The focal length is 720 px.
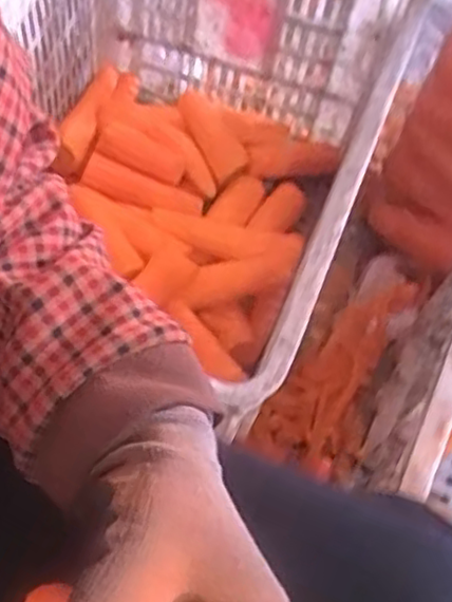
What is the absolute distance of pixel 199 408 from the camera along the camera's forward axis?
0.934ft

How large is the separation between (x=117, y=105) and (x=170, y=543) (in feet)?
2.391

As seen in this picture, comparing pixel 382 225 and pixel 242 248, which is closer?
pixel 242 248

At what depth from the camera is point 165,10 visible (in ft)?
2.867

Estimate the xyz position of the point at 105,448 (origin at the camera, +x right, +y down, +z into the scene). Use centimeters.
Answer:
(-4.7, 5.8, 27.4)

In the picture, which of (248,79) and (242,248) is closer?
(242,248)

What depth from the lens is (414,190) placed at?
83.5 cm

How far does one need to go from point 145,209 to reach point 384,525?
55.8 centimetres

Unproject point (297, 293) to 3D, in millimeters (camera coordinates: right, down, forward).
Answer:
(47, -2, 530)

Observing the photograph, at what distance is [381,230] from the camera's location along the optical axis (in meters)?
0.900

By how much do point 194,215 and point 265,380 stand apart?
36.6 centimetres

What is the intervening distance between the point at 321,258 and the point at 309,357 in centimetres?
32.4

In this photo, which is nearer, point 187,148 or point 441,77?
point 441,77

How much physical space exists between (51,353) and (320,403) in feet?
1.753

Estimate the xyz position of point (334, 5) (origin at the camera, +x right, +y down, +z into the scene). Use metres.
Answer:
(0.099, -0.285, 0.805)

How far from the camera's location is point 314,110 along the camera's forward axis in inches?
35.71

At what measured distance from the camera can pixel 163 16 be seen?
88.2 centimetres

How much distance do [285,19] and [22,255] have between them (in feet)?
1.990

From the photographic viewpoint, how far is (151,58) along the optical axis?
0.925m

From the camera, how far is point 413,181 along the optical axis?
32.97 inches

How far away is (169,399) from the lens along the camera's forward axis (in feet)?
0.918
